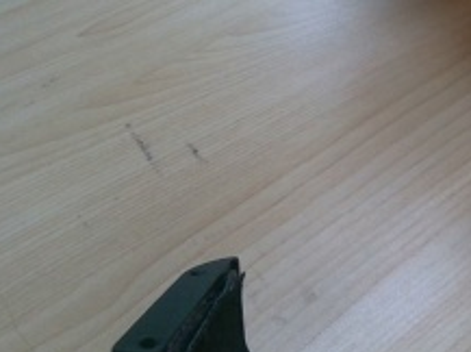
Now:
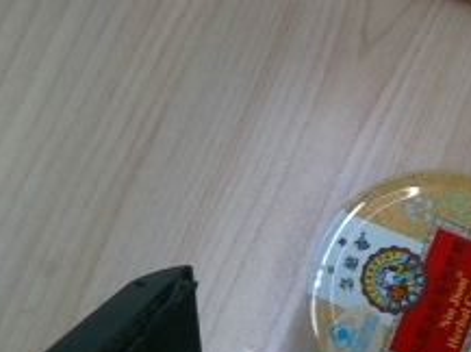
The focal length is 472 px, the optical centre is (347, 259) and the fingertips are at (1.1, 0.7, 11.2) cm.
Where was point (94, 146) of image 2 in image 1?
[378, 233]
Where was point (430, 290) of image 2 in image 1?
out of view
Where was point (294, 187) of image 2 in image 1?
out of view
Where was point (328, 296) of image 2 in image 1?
out of view
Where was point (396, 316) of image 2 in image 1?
out of view
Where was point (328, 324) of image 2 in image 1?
out of view
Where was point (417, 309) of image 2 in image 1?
out of view
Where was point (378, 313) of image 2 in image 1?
out of view
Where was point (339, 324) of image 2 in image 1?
out of view
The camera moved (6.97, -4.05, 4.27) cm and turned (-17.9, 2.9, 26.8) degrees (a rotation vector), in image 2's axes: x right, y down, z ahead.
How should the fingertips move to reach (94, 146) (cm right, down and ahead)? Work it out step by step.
Match in image 1: (378, 233)
Lens distortion: small
With the camera's turn undone = (378, 233) rotated by (17.9, -2.9, -26.8) degrees = (304, 76)
Parallax in x = 304 − 94 = 210 px
Pixels from centre = 304 − 347 = -43 px
Depth = (focal length × move right − pixels from centre × move ahead) / parallax = (472 × 6.97 − (-43) × 4.27) / 210 = (3289.84 − (-183.61)) / 210 = 3473.45 / 210 = 16.5 cm
Right of the camera = (x − centre x) × depth / focal length = (94 − 347) × 16.5 / 472 = -8.8 cm
Down from the camera = (y − centre y) × depth / focal length = (146 − 259) × 16.5 / 472 = -4.0 cm
From the fingertips = (right, down, depth) − fingertips = (-8.8, -4.0, 16.5) − (1.1, 0.7, 11.2) = (-9.9, -4.7, 5.3) cm
Between the fingers? no
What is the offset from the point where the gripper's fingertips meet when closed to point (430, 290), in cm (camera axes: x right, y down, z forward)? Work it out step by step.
Match in image 1: out of view, so can't triangulate
Estimated depth ≈ 12.7 cm
Right of the camera = (x − centre x) × depth / focal length = (430 − 347) × 12.7 / 472 = 2.2 cm
Down from the camera = (y − centre y) × depth / focal length = (290 − 259) × 12.7 / 472 = 0.8 cm
From the fingertips = (right, down, depth) − fingertips = (2.2, 0.8, 12.7) − (1.1, 0.7, 11.2) = (1.1, 0.1, 1.5) cm
Between the fingers? maybe
